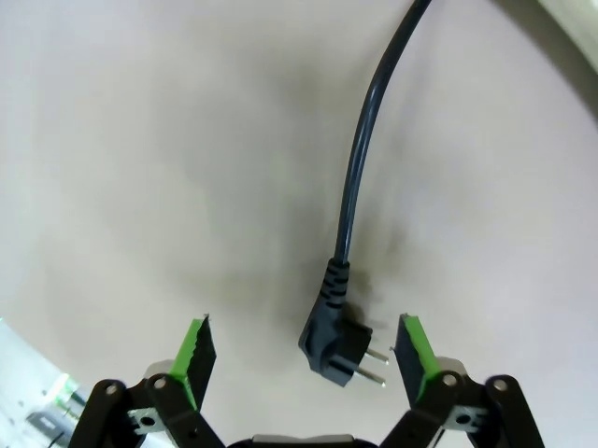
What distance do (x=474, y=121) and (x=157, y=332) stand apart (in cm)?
22.3

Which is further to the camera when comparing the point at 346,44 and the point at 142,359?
the point at 142,359

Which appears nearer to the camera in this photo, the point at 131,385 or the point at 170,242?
the point at 170,242

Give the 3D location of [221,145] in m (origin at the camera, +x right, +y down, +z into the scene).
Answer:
(-0.038, -0.042, 0.157)

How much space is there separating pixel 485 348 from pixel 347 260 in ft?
0.40

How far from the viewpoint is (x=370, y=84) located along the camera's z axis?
0.467 feet

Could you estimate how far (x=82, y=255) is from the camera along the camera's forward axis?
187 mm

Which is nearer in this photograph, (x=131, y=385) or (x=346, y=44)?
(x=346, y=44)

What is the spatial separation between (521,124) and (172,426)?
194 mm

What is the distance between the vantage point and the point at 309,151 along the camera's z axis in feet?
0.51

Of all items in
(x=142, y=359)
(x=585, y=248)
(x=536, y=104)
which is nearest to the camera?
(x=536, y=104)

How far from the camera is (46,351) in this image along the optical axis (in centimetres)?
22.8

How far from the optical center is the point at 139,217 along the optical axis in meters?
0.17

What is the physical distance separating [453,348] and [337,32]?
0.19 m

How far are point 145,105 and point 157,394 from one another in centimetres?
13.4

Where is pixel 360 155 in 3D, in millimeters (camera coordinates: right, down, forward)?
(26, -32, 141)

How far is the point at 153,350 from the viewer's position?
210 mm

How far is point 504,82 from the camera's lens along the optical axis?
0.442ft

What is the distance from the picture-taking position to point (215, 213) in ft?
0.56

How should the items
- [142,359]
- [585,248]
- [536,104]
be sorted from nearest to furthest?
[536,104], [585,248], [142,359]

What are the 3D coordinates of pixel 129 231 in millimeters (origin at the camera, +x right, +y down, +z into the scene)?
(-98, 0, 178)

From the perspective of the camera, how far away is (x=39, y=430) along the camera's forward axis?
1.534 feet

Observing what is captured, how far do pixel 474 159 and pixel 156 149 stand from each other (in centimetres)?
16.0
